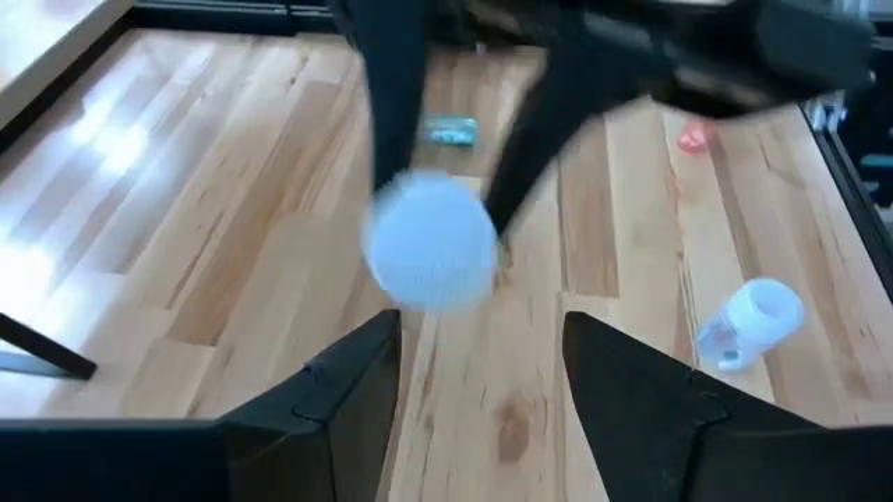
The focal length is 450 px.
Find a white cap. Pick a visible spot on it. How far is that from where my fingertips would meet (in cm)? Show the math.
Where the fingertips would meet: pixel (491, 334), depth ≈ 11.0 cm
White cap: pixel (763, 307), depth ≈ 24.7 cm
Forward = object depth − fingertip depth = 24.7 − 11.0 = 13.7 cm
Right of the fingertips ≈ 16.3 cm
Down from the fingertips ≈ 1.0 cm
Straight-line distance = √(forward² + right² + down²) = √(13.7² + 16.3² + 1.0²) = 21.3 cm
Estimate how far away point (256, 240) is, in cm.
35.7
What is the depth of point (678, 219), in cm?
36.0
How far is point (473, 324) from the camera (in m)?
0.313
